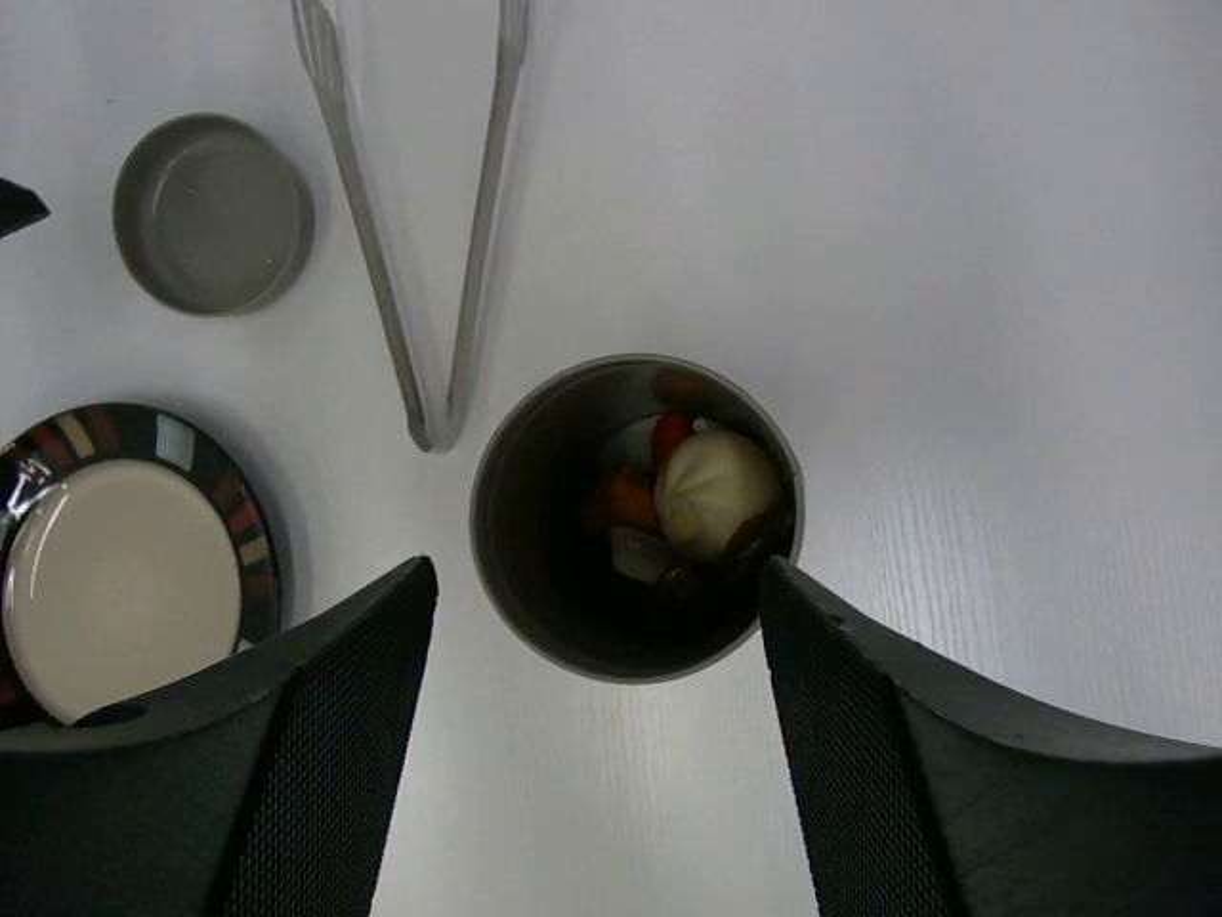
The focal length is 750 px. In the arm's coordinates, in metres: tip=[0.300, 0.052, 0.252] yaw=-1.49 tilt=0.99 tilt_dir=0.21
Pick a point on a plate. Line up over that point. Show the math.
Plate: at (138, 554)
Spot straight below the gripper: (670, 556)
Offset right in the picture ≈ -0.317 m
Offset up in the picture ≈ -0.001 m
Picture right, in the arm's axes = (cos(yaw), sin(yaw)) = (cos(-1.49), sin(-1.49)) = (0.081, -0.997)
Picture up, in the arm's axes = (-sin(yaw), cos(yaw)) = (0.997, 0.081)
Move = offset right * picture right + offset up * picture up = -0.317 * (0.081, -0.997) + (-0.001) * (0.997, 0.081) = (-0.027, 0.316) m
New position = tip + move = (0.300, 0.052) + (-0.027, 0.316) = (0.273, 0.368) m
Distance to move = sqrt((-0.027)^2 + 0.316^2) = 0.317 m
Lined up before moving (within 0.02 m)? 0.317 >= 0.02, so no
